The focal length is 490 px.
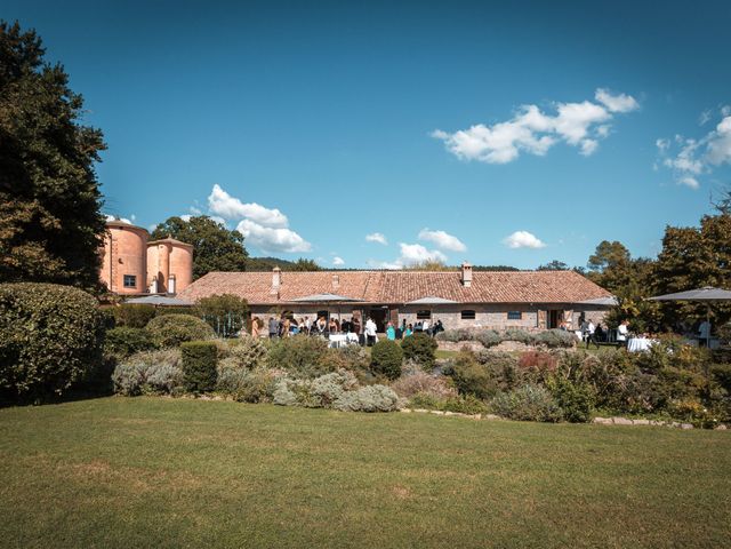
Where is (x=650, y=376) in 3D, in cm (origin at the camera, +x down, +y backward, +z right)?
(217, -1045, 605)

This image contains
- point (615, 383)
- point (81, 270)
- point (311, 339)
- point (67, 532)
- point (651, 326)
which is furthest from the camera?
point (651, 326)

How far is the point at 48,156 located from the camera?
52.0 ft

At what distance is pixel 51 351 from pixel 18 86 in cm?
1145

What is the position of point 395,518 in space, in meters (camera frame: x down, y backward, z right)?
(2.35, -4.74, 0.29)

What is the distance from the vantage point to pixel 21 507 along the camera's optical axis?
4.82 m

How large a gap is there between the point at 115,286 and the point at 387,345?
1149 inches

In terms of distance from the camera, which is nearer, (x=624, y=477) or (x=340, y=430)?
(x=624, y=477)

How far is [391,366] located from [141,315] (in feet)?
42.3

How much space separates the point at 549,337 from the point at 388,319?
42.6ft

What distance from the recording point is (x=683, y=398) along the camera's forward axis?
10047 millimetres

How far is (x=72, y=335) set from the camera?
9.77 meters

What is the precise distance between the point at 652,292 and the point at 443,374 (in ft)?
59.7

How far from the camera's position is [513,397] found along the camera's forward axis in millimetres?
9930

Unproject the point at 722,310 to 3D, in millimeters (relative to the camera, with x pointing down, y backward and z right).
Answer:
(1628, -22281, 16154)

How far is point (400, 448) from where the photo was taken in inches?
275

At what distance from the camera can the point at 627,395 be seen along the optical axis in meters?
10.3

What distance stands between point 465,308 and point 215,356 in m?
23.1

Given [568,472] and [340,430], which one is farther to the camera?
[340,430]

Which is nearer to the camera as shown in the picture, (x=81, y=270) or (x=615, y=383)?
(x=615, y=383)

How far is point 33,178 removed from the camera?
15438 millimetres

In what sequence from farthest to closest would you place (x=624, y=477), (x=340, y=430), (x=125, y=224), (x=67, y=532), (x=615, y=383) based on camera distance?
(x=125, y=224) > (x=615, y=383) > (x=340, y=430) > (x=624, y=477) > (x=67, y=532)

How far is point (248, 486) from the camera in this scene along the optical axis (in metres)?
5.42
